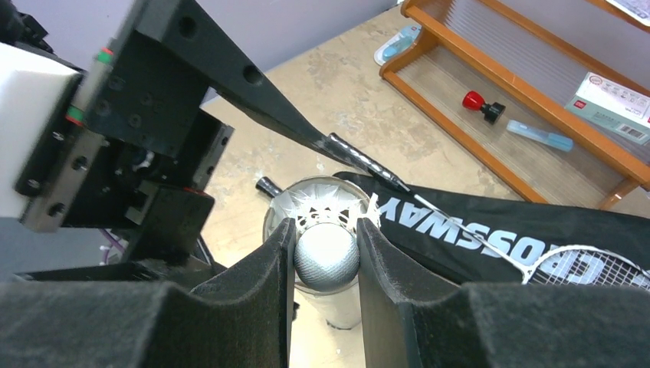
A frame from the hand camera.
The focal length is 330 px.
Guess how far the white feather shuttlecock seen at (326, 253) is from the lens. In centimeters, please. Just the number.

12.6

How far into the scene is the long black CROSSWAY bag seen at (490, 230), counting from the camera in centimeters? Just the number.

56.8

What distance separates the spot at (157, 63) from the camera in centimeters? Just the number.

13.4

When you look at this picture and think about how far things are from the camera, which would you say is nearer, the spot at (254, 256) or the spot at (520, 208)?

spot at (254, 256)

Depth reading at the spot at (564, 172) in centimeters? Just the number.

61.7

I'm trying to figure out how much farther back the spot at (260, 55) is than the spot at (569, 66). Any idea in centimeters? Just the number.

23.7

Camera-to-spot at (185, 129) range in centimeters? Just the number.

16.1

